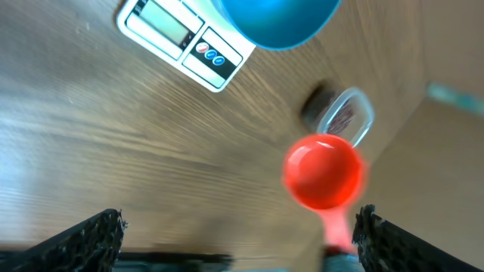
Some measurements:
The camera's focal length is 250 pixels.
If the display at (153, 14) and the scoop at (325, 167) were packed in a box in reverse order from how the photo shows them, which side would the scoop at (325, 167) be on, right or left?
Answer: left
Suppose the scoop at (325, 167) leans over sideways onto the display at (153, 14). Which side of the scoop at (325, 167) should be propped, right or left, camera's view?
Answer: left
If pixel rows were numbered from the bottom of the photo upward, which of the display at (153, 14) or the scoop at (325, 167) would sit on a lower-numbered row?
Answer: the scoop
